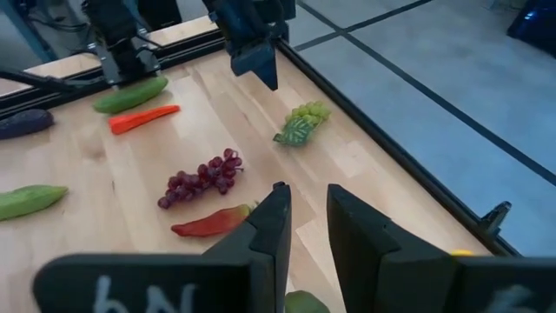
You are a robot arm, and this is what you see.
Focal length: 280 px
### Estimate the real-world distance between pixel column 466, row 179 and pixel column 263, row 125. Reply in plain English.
Pixel column 263, row 125 lies at a distance from pixel column 466, row 179 of about 1316 mm.

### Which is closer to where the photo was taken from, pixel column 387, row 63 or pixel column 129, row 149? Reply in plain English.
Looking at pixel column 387, row 63 and pixel column 129, row 149, what sits nearer the lens is pixel column 129, row 149.

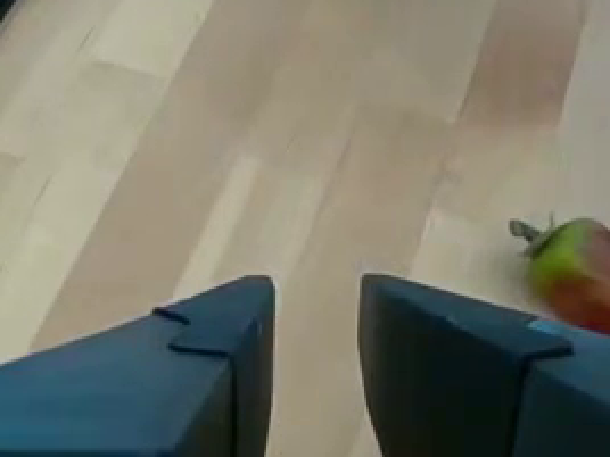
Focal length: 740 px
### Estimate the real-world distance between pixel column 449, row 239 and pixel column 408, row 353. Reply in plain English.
Pixel column 408, row 353 lies at a distance from pixel column 449, row 239 of about 272 mm.

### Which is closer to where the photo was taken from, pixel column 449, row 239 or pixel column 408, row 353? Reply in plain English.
Looking at pixel column 449, row 239 and pixel column 408, row 353, what sits nearer the lens is pixel column 408, row 353.

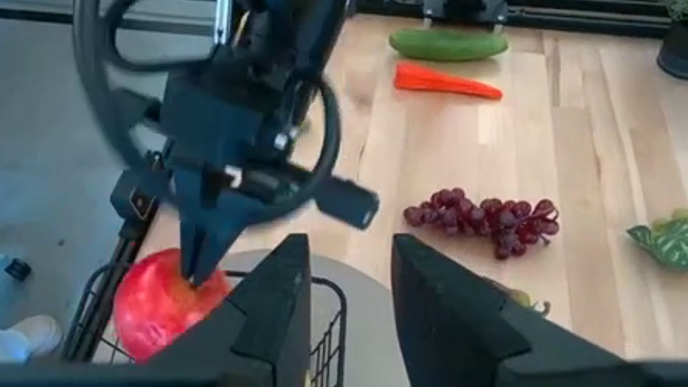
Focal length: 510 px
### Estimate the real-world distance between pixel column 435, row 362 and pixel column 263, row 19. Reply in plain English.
Pixel column 263, row 19 lies at a distance from pixel column 435, row 362 of about 236 mm.

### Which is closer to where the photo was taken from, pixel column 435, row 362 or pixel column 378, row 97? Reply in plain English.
Looking at pixel column 435, row 362 and pixel column 378, row 97, what sits nearer the lens is pixel column 435, row 362.

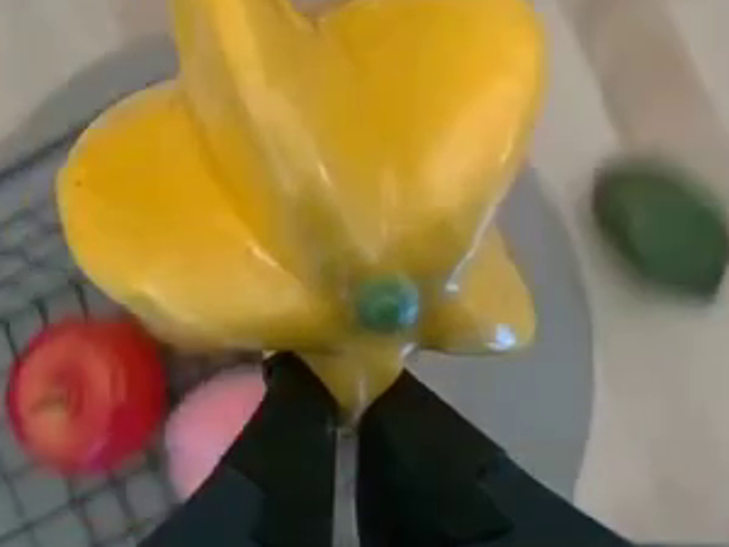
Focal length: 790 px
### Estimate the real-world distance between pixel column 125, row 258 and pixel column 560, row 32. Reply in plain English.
Pixel column 560, row 32 lies at a distance from pixel column 125, row 258 of about 380 mm.

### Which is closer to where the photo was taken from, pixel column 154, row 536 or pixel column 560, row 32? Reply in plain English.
Looking at pixel column 154, row 536 and pixel column 560, row 32, what sits nearer the lens is pixel column 154, row 536.

